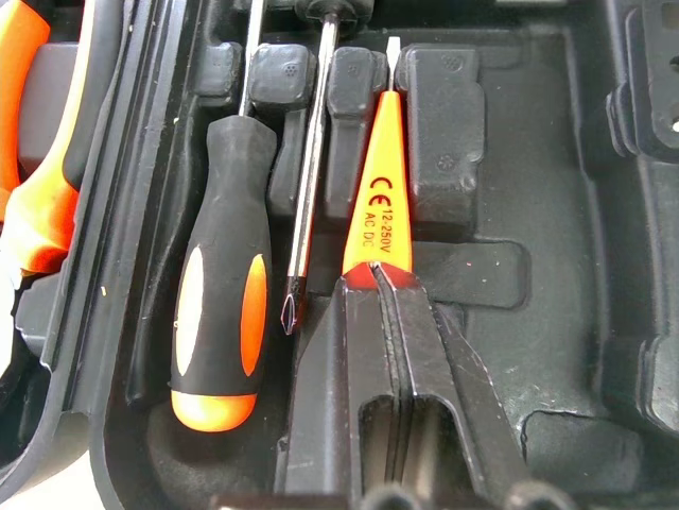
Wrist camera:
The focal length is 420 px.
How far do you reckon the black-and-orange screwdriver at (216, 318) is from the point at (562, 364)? 90 mm
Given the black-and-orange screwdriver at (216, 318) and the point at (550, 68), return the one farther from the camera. The point at (550, 68)
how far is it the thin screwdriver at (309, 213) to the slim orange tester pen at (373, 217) 18 mm
